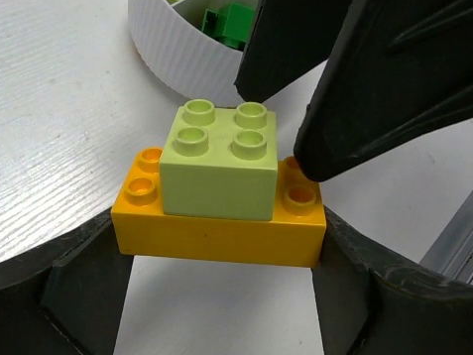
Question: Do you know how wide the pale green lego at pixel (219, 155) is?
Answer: 3.1 cm

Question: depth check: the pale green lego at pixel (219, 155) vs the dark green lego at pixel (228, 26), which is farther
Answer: the dark green lego

